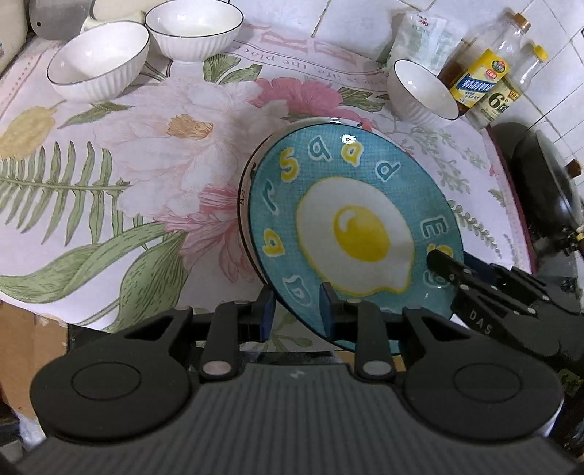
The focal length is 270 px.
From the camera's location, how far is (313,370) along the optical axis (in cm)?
6.0

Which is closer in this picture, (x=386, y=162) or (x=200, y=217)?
(x=200, y=217)

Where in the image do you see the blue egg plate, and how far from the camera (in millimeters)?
[350, 227], 217 millimeters

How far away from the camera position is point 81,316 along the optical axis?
6.08 inches

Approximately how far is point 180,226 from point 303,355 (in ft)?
0.47

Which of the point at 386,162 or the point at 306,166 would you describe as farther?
the point at 386,162

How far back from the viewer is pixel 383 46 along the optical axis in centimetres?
38.7

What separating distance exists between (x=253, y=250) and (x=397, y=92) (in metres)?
0.29

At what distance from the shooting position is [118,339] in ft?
0.21

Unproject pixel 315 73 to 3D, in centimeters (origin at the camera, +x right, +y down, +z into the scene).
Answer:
(3.0, -20.9, 33.4)

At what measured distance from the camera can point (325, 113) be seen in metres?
0.31

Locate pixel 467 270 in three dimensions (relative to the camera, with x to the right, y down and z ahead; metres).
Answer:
(0.130, 0.033, 0.172)

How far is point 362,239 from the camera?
215 mm

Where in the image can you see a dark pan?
[548,183]

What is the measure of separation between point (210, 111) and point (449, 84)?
429mm

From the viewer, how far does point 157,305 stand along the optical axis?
7.07 inches

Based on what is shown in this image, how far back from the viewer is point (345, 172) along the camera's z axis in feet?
0.77

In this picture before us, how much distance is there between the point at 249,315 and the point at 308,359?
0.13m

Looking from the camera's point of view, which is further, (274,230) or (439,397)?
(274,230)
